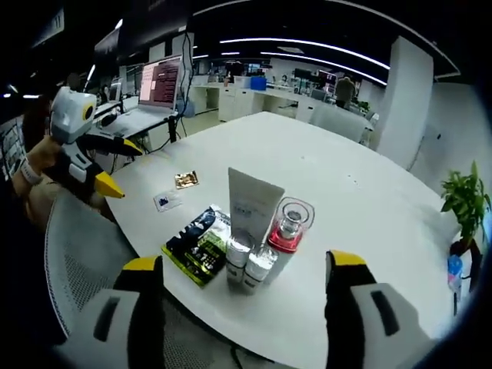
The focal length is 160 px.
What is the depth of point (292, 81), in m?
4.33
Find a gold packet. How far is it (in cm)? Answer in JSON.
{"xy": [186, 179], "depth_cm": 43.7}
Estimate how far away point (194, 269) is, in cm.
24.0
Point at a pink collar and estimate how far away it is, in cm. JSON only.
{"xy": [287, 227], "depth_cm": 15.5}
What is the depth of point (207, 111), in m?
3.61
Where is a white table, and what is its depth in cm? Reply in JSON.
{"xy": [362, 200], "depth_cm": 41.6}
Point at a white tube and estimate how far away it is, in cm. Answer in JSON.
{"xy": [253, 204], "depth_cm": 16.4}
